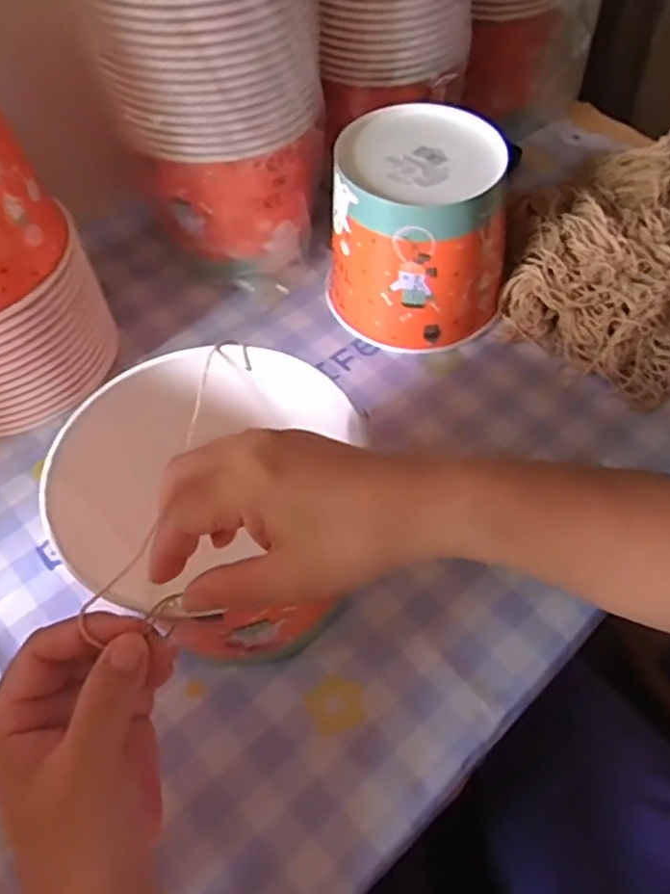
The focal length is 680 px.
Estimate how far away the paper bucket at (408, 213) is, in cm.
57.7
